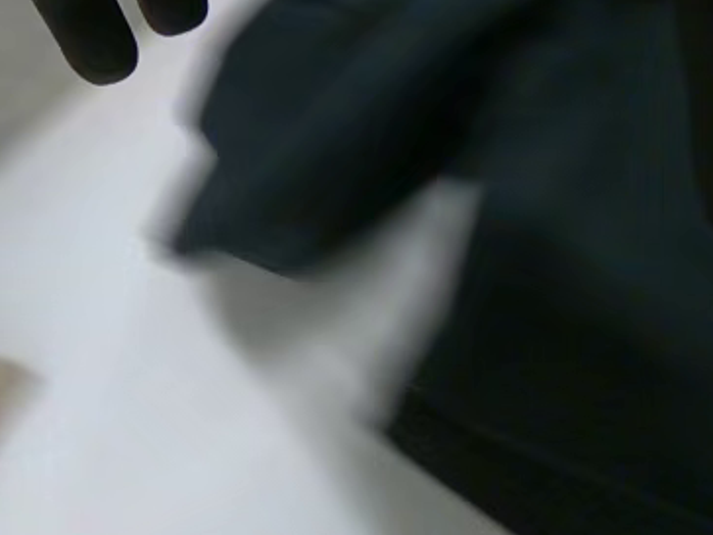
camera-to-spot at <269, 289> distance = 35.0 centimetres.
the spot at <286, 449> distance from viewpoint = 28.8 centimetres.
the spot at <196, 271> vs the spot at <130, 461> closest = The spot at <130, 461>.
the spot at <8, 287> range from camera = 49.7 centimetres.
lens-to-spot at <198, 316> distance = 36.6 centimetres.
